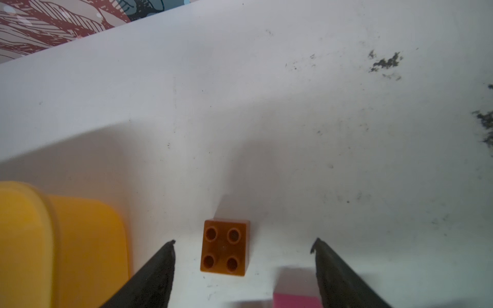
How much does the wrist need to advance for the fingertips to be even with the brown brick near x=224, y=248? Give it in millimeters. 17
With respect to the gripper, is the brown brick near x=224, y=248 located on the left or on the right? left
